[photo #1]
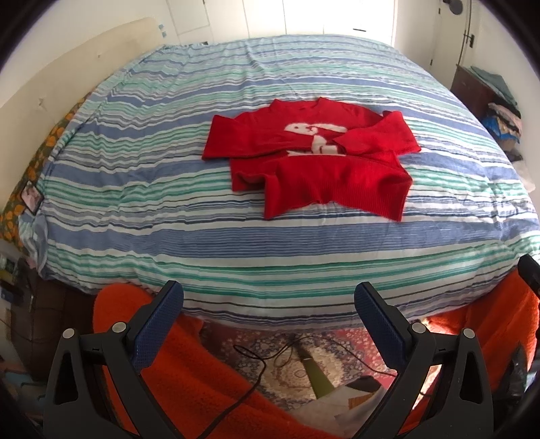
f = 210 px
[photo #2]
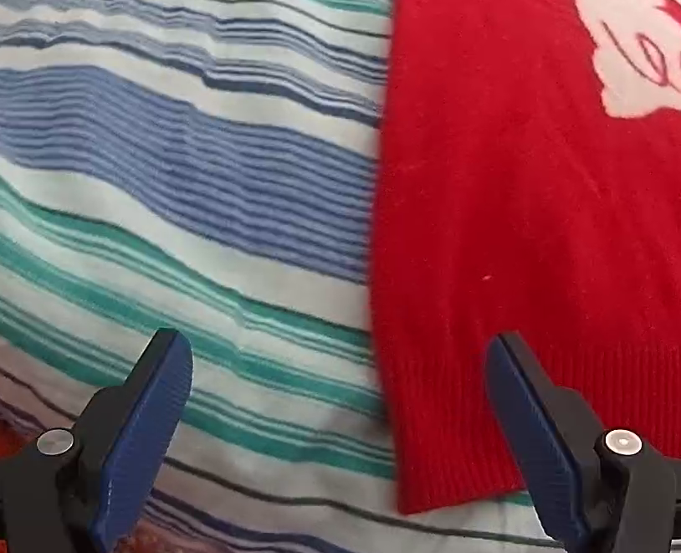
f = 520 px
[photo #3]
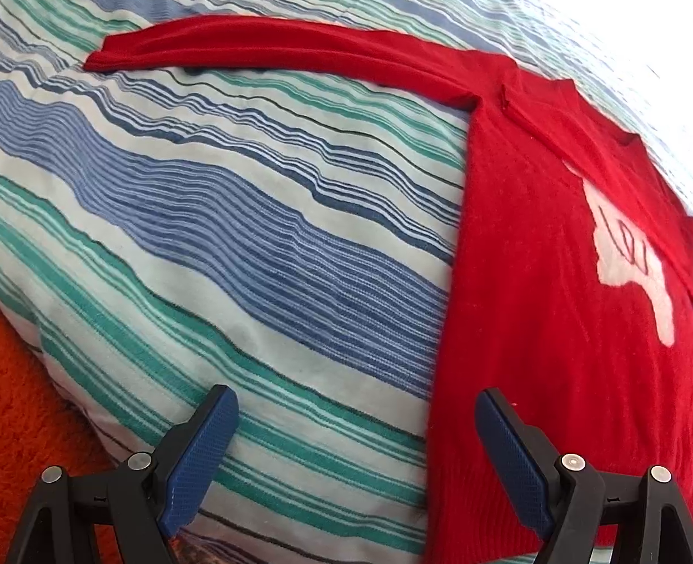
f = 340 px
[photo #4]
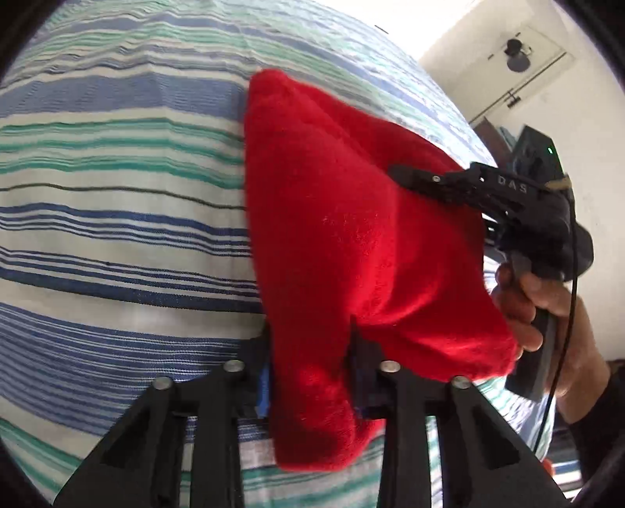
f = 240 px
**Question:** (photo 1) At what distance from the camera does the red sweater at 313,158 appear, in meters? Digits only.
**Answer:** 0.367

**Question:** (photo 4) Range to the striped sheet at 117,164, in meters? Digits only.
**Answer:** 0.111

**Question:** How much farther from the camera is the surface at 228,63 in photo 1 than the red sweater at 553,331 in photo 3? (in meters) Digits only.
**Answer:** 0.677

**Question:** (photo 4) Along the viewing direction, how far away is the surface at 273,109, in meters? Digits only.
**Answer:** 0.146

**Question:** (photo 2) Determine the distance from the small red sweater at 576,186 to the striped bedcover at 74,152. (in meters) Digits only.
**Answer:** 0.204

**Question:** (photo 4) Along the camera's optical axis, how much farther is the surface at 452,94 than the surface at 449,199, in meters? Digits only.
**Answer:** 2.037

